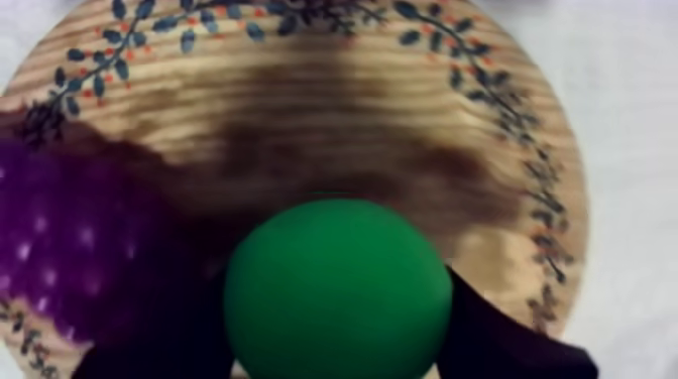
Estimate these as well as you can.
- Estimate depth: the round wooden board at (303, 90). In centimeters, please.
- Approximately 13.3 cm
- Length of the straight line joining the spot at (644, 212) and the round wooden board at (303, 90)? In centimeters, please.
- Approximately 20.6 cm
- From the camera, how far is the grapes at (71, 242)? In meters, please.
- Approximately 0.095 m
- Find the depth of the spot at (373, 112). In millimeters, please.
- Approximately 140 mm
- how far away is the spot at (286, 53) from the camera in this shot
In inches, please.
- Approximately 5.0 in
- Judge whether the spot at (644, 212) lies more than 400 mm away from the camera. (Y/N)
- N
